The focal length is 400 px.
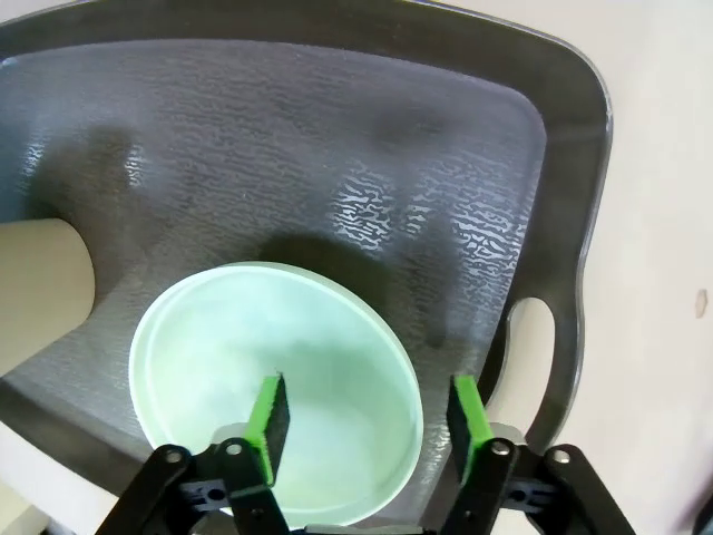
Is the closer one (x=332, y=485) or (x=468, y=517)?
(x=468, y=517)

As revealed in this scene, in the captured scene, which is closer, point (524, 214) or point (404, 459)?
point (404, 459)

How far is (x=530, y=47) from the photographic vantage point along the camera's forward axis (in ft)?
0.413

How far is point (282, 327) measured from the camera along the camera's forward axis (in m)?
0.140

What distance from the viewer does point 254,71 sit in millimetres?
160

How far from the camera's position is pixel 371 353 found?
0.425 ft

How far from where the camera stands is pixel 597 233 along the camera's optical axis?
163 millimetres

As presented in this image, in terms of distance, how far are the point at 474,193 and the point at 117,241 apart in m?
0.178

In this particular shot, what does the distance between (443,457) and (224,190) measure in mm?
172

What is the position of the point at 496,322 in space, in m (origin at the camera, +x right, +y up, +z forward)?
(0.061, -0.021, 0.175)

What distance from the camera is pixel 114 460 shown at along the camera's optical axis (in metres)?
0.217

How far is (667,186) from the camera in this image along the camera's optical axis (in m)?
0.153

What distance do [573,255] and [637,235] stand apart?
0.176 feet

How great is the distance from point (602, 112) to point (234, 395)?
0.181m

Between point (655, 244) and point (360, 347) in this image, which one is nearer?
point (360, 347)

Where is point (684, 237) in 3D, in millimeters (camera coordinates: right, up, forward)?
(162, 20, 157)

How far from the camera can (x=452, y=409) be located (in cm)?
12.9

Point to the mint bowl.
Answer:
[279,368]
